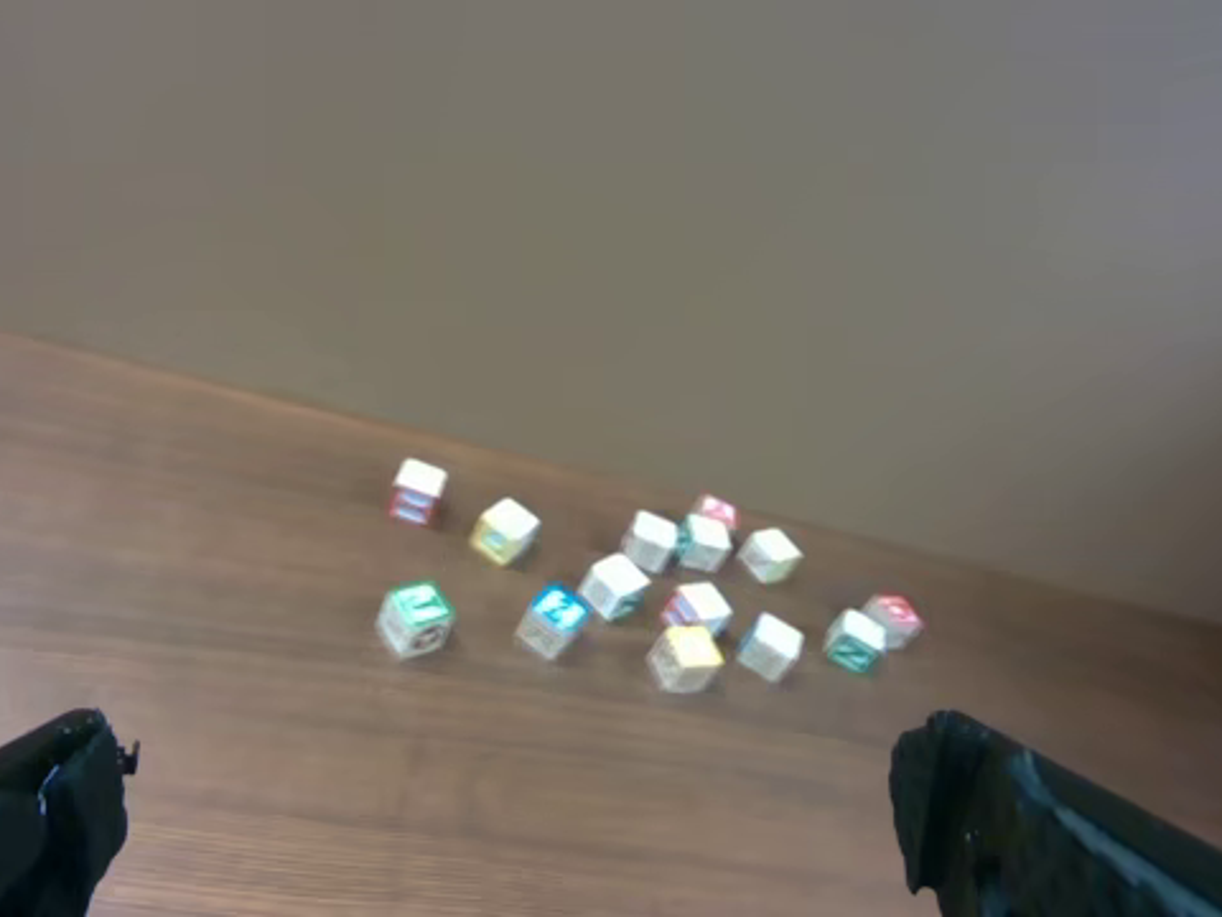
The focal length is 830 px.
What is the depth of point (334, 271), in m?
0.577
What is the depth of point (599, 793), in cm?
45.8
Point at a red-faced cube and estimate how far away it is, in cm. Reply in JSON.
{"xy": [416, 487], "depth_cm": 56.2}
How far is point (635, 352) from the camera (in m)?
0.629
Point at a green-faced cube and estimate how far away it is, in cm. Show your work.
Location: (416, 612)
Opposite edges: (378, 631), (450, 607)
Size in pixels = sqrt((450 - 378)^2 + (631 - 607)^2) = 76 px
Physical size ≈ 4.5 cm
Depth = focal length * physical size / size in pixels = 830 * 4.5 / 76 = 49.1 cm
